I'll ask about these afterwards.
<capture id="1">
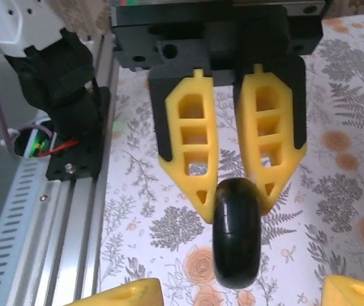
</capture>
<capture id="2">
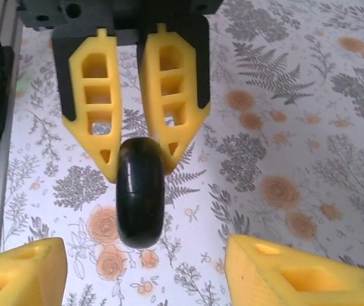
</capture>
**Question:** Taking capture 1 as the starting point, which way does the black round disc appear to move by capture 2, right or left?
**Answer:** left

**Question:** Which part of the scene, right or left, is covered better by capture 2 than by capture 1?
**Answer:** right

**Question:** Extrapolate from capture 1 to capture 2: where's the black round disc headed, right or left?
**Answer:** left

